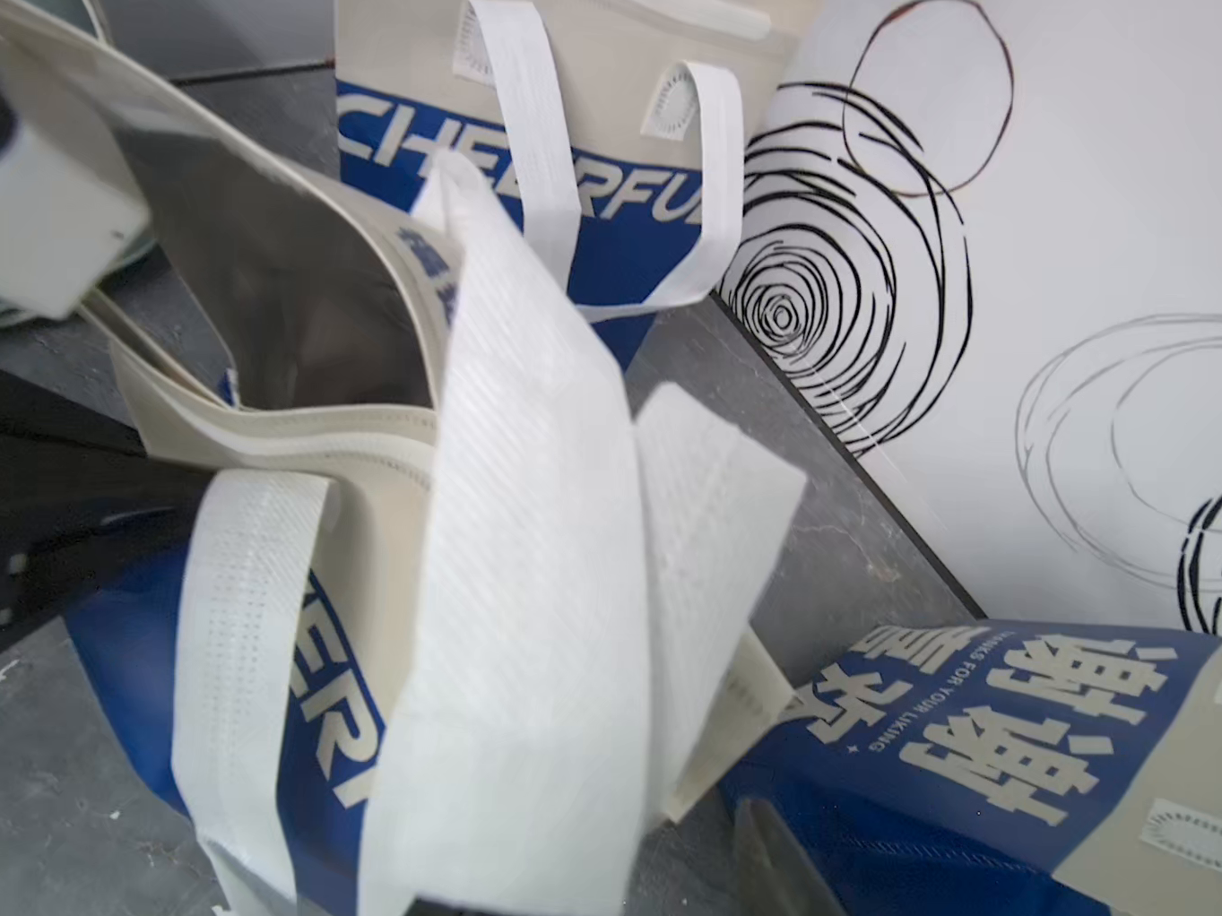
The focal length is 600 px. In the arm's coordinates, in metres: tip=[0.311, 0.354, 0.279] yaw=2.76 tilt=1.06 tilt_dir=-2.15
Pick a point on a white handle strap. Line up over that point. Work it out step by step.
White handle strap: at (1187, 838)
Where the gripper would land: (626, 830)
Gap right in the picture ≈ 0.226 m
Gap up in the picture ≈ 0.009 m
Picture right, in the arm's axes = (cos(yaw), sin(yaw)) = (cos(2.76), sin(2.76)) = (-0.928, 0.372)
Picture up, in the arm's axes = (-sin(yaw), cos(yaw)) = (-0.372, -0.928)
Move = gap right × picture right + gap up × picture up = 0.226 × (-0.928, 0.372) + 0.009 × (-0.372, -0.928) = (-0.213, 0.076) m
Goal = tip + move = (0.311, 0.354) + (-0.213, 0.076) = (0.098, 0.430) m
Length of the move = √((-0.213)² + 0.076²) = 0.226 m
Already lined up (within 0.02 m)? 0.226 ≥ 0.02, so no
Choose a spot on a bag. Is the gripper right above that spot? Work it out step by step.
Bag: at (499, 57)
Where the gripper would land: (626, 830)
Gap right in the picture ≈ -0.044 m
Gap up in the picture ≈ 0.237 m
Picture right, in the arm's axes = (cos(yaw), sin(yaw)) = (cos(2.76), sin(2.76)) = (-0.928, 0.372)
Picture up, in the arm's axes = (-sin(yaw), cos(yaw)) = (-0.372, -0.928)
Move = gap right × picture right + gap up × picture up = -0.044 × (-0.928, 0.372) + 0.237 × (-0.372, -0.928) = (-0.047, -0.236) m
Goal = tip + move = (0.311, 0.354) + (-0.047, -0.236) = (0.264, 0.118) m
Length of the move = √((-0.047)² + (-0.236)²) = 0.241 m
Lined up (within 0.02 m)? 0.241 ≥ 0.02, so no
